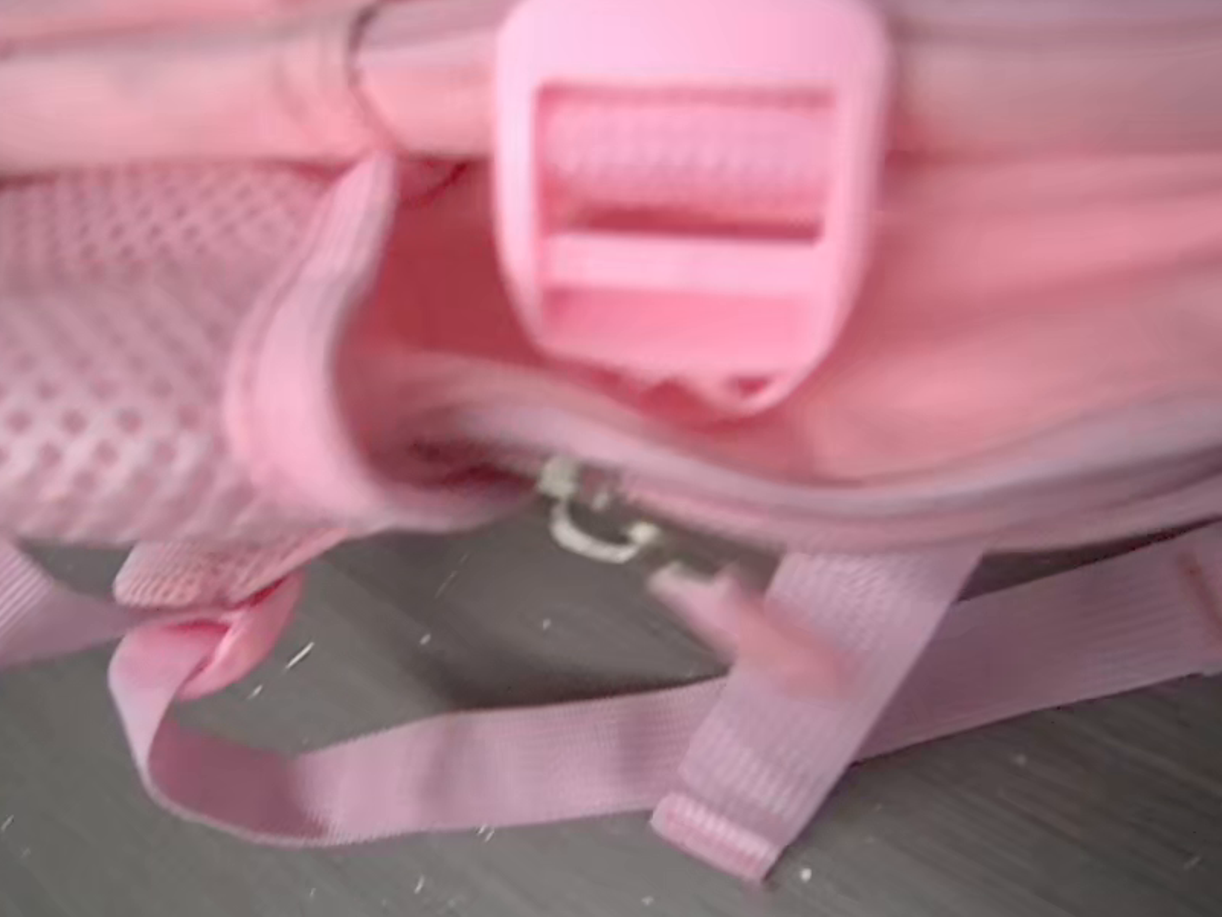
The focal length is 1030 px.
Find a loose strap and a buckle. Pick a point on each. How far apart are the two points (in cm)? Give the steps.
Loose strap: at (443, 756), depth ≈ 26.6 cm
Buckle: at (690, 194), depth ≈ 9.7 cm
Offset in the image plane ≈ 10.2 cm
Depth offset = 26.6 − 9.7 = 16.9 cm
Total distance = √(offset in the image plane² + depth offset²) = √(10.2² + 16.9²) = 19.7 cm
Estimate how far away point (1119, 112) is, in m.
0.096
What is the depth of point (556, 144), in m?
0.097
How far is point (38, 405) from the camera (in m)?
0.090
